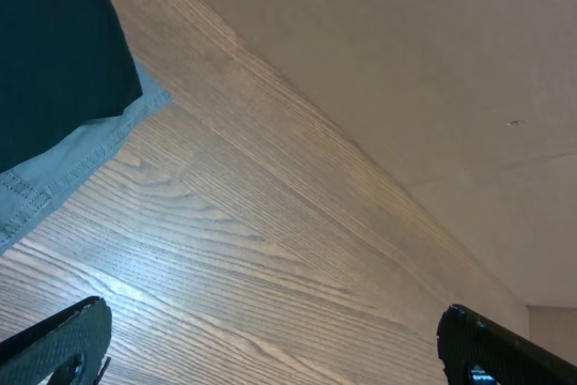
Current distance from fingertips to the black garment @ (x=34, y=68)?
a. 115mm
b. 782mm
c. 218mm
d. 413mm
c
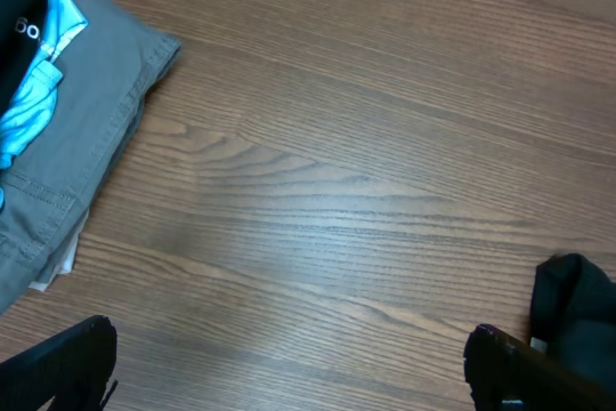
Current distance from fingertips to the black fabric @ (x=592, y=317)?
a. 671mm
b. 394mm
b
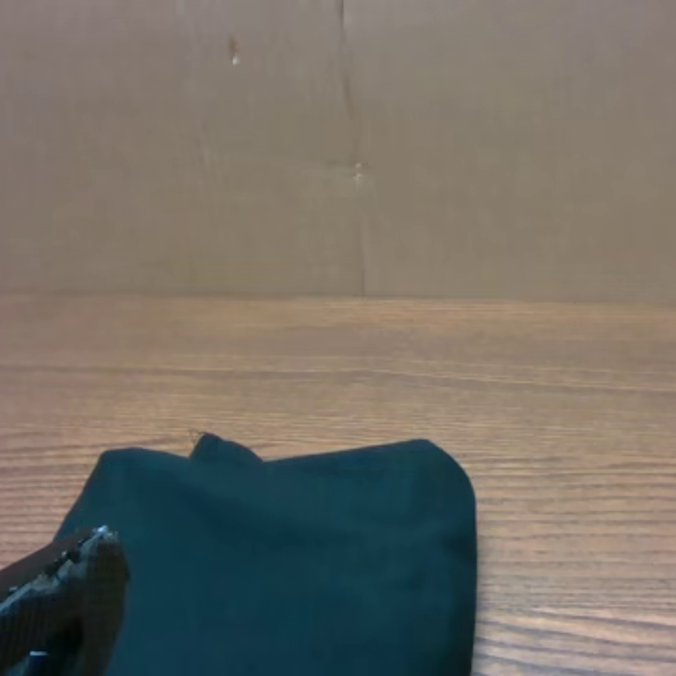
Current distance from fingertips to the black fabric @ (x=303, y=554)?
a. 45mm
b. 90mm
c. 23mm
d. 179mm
d
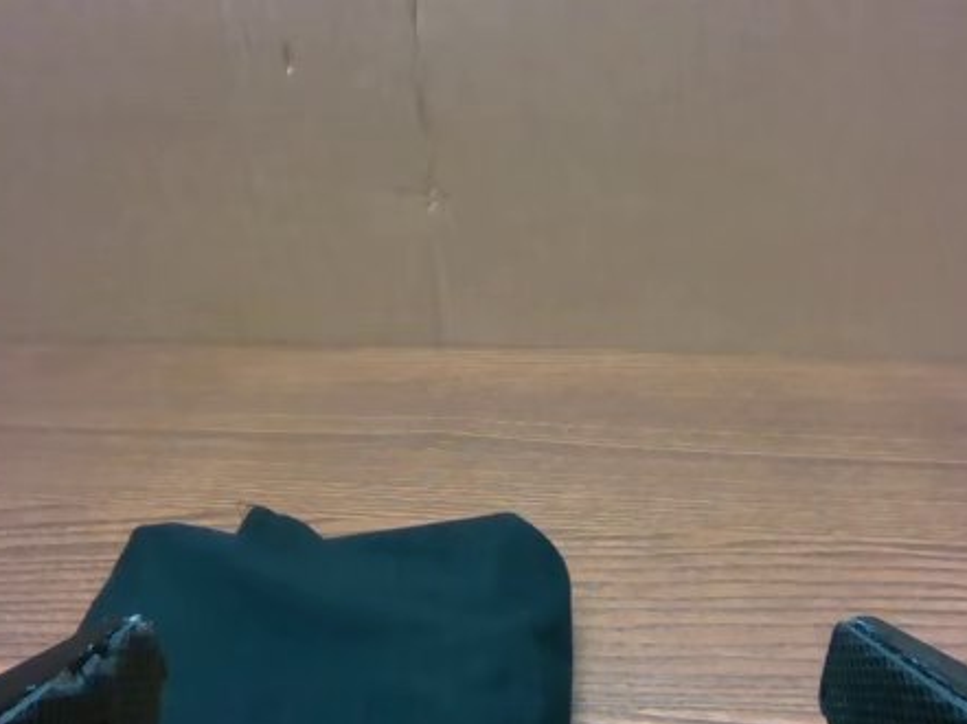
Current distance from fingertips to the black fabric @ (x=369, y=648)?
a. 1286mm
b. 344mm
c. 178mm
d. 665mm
c
